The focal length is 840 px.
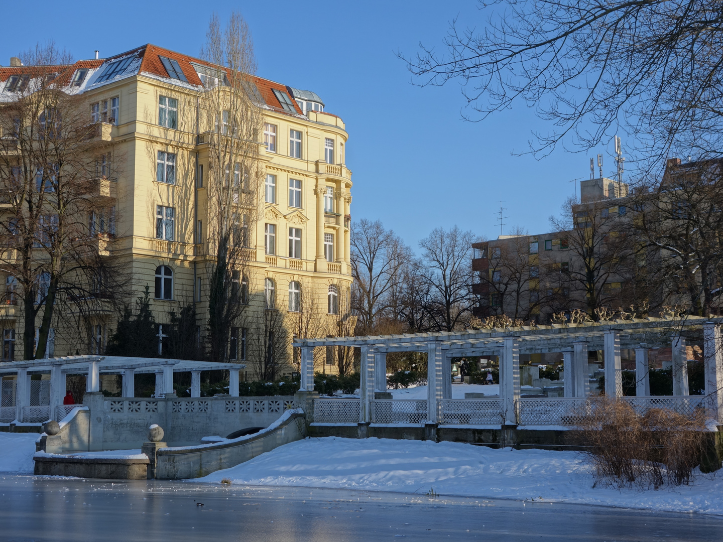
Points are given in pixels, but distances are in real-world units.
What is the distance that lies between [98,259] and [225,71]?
19380 millimetres

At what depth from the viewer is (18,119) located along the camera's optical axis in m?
38.0

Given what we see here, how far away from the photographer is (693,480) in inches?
696

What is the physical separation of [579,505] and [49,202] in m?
28.7

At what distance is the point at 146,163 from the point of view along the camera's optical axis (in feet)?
158

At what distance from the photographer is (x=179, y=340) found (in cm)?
4531

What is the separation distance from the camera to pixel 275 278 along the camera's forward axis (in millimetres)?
53387

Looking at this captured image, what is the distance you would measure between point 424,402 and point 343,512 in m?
10.8

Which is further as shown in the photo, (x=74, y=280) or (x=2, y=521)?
(x=74, y=280)

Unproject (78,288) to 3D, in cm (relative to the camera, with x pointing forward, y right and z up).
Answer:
(3614, -1216, -74)

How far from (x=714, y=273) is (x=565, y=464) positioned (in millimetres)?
10086

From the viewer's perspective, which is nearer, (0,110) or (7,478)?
(7,478)

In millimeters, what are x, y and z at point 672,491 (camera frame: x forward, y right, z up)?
(17070, 6284, -4459)

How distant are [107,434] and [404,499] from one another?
45.0 feet

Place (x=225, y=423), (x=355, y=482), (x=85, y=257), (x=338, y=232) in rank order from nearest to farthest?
(x=355, y=482) < (x=225, y=423) < (x=85, y=257) < (x=338, y=232)

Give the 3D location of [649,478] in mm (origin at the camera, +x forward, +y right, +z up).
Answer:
(17584, 6004, -4322)

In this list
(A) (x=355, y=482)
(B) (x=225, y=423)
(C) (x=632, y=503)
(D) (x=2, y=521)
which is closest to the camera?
(D) (x=2, y=521)

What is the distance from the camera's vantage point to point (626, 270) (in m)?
46.7

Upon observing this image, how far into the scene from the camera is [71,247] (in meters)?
36.2

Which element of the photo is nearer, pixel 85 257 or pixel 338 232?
pixel 85 257

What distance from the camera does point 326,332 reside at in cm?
5234

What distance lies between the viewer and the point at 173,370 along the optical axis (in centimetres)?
3394

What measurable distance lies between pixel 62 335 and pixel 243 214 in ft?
40.7
